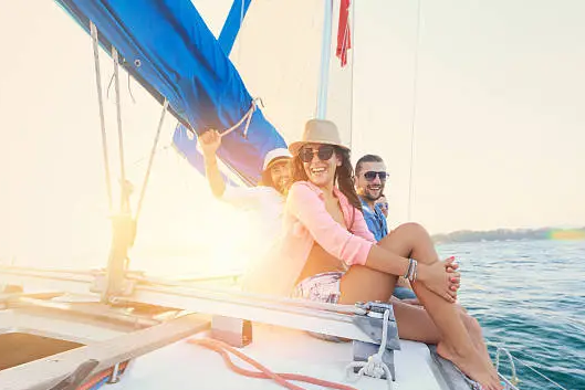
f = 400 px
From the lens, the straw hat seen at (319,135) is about 1.63 m away.
